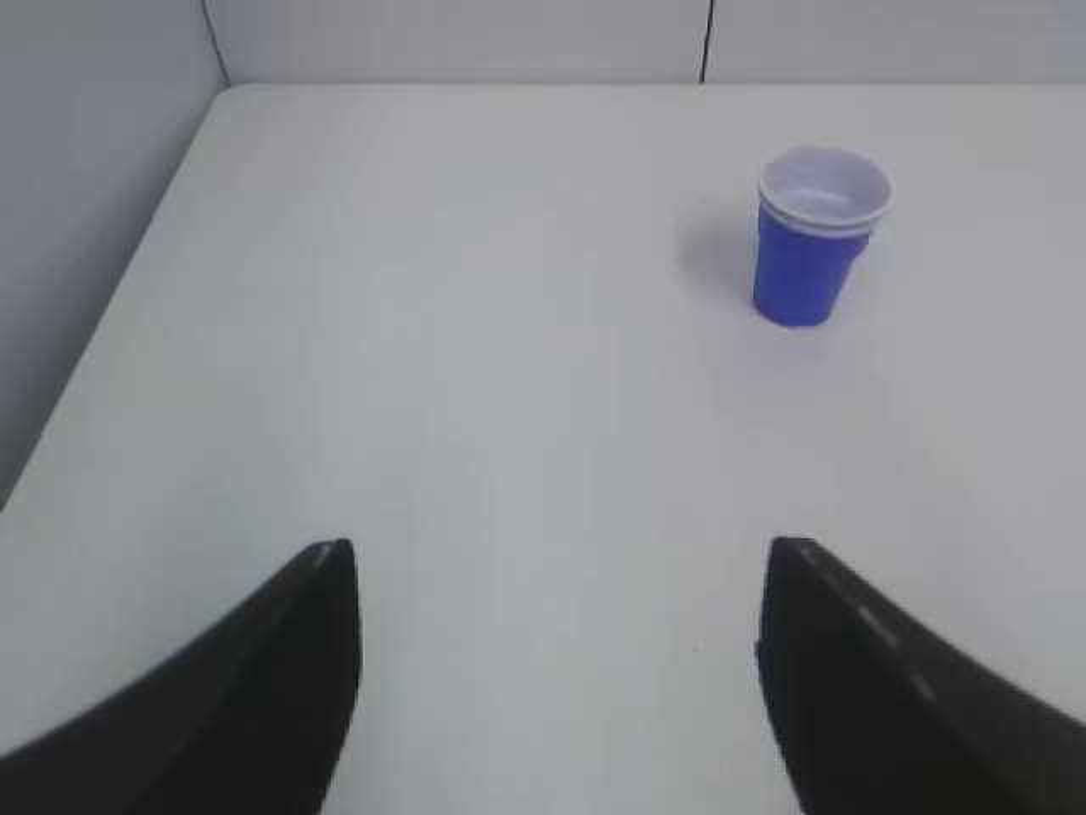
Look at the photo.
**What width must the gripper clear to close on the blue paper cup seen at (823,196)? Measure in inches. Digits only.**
2.4

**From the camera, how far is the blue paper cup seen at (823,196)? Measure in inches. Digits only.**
19.8

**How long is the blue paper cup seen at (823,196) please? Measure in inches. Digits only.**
4.1

